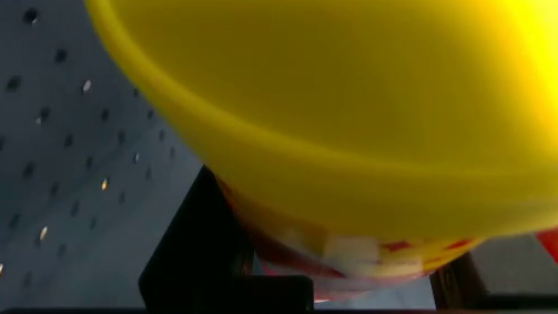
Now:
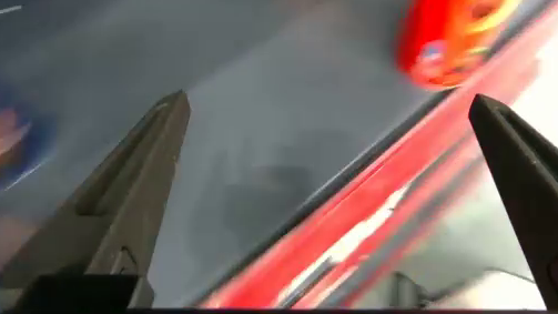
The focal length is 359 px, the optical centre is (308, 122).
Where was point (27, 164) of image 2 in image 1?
out of view
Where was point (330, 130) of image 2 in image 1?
out of view
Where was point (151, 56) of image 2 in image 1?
out of view
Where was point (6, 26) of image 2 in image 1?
out of view
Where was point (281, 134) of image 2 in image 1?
out of view
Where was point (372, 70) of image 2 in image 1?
out of view
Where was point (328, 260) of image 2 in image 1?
out of view
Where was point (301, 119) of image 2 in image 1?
out of view
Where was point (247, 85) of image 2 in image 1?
out of view
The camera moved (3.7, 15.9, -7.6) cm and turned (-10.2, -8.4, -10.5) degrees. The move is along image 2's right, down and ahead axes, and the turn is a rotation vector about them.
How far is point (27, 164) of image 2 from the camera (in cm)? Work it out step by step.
Match in image 1: out of view, so can't triangulate
Depth by eye ~ 26.5 cm
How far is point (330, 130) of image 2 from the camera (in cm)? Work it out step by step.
Match in image 1: out of view, so can't triangulate
Depth by eye ~ 26.8 cm
